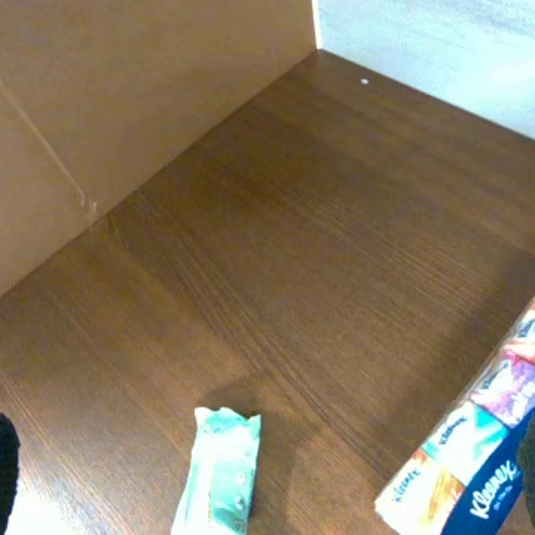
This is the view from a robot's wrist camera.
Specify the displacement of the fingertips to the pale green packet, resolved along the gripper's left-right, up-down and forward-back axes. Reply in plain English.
Should be 5.4 cm left, 25.3 cm down and 19.4 cm forward.
